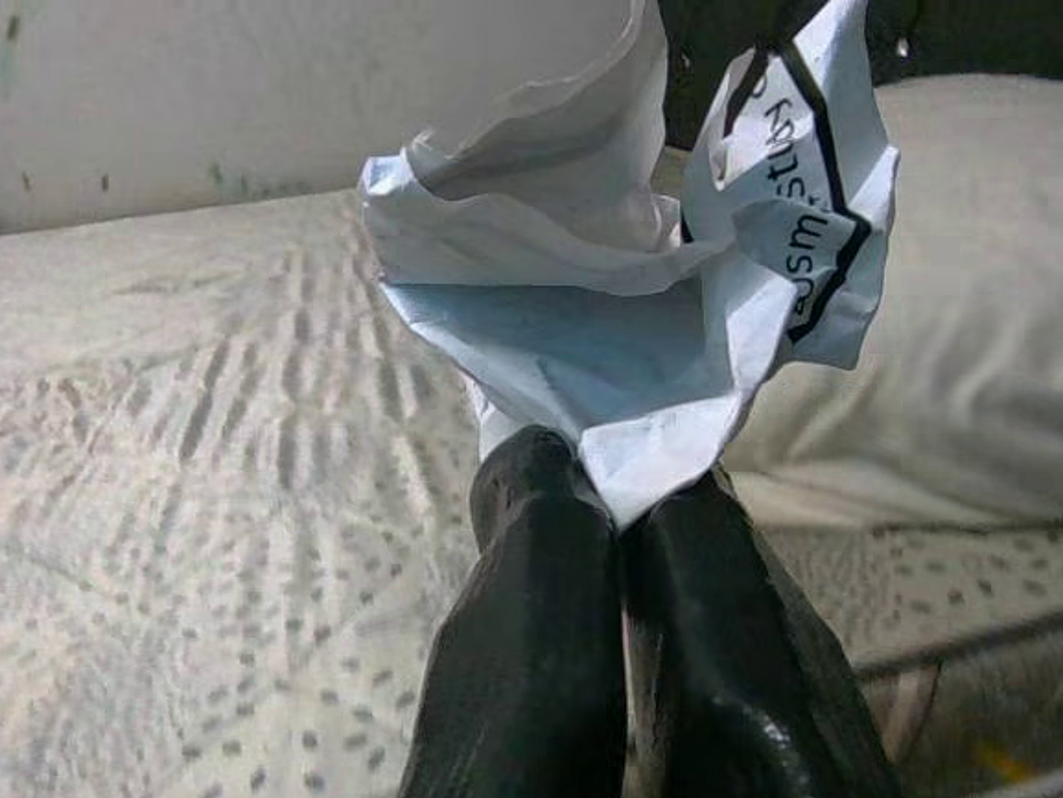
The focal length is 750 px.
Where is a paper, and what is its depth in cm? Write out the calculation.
Pixel: (537, 262)
Opposite edges: (461, 365), (876, 113)
Size in the image = √((876 − 461)² + (365 − 113)²) = 486 px
Actual size ≈ 6.1 cm
Distance from the camera = focal length × actual size / size in the image = 750 × 6.1 / 486 = 9.4 cm
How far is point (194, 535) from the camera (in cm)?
41.6
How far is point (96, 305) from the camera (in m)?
0.848
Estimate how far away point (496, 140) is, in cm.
9.7
